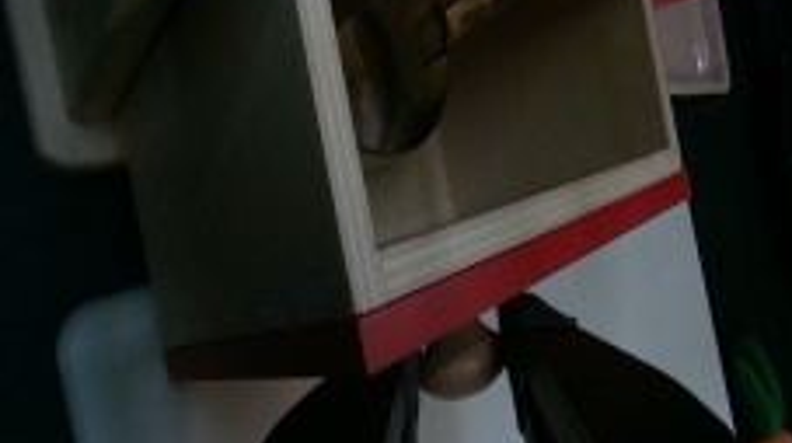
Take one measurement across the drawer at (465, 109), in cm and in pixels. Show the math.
Physical size ≈ 13.3 cm
Endpoints: (133, 175), (660, 71)
Apparent size = √((660 - 133)² + (175 - 71)²) = 537 px
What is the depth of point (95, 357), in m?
0.129
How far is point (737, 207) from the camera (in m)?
0.395
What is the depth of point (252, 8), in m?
0.083
